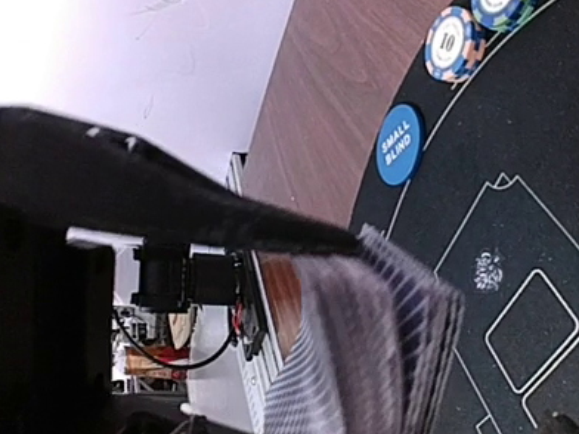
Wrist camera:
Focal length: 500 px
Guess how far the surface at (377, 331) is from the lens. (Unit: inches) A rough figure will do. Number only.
3
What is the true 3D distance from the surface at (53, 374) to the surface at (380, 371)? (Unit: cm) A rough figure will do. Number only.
10
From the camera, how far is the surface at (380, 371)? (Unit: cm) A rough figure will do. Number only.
8
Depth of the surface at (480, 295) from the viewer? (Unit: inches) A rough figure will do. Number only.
8
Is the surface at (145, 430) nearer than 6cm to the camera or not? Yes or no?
No
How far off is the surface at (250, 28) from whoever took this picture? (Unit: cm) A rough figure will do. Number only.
62
